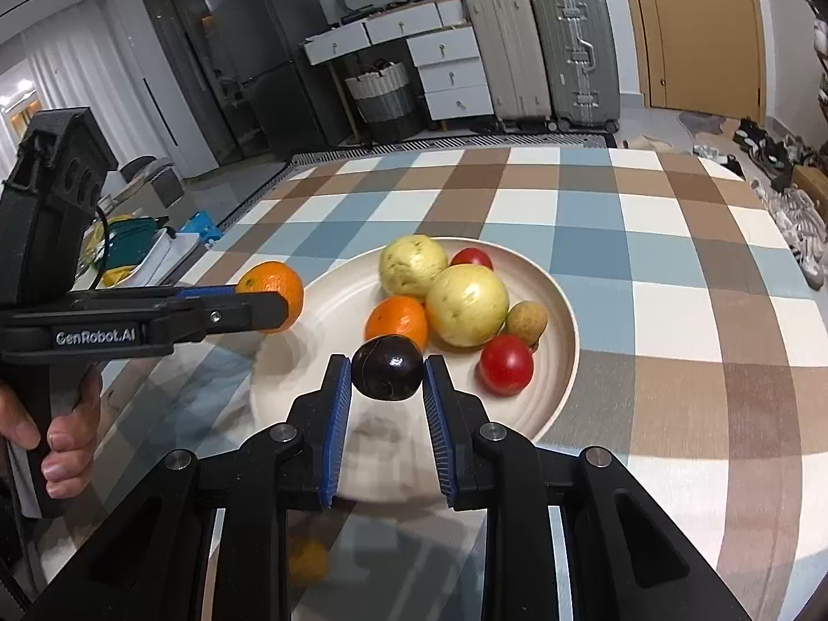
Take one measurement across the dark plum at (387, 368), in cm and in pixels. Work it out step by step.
Physical size ≈ 2.4 cm
Endpoints: (387, 335), (387, 401)
Apparent size = 401 - 335 = 66 px
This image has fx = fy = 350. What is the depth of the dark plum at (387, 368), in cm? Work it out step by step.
Depth = focal length · physical size / apparent size = 350 · 2.4 / 66 = 12.7 cm
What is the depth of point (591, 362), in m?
0.18
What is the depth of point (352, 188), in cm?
47.9
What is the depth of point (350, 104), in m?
2.12
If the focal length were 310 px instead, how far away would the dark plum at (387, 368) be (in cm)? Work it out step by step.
Depth = focal length · physical size / apparent size = 310 · 2.4 / 66 = 11.3 cm
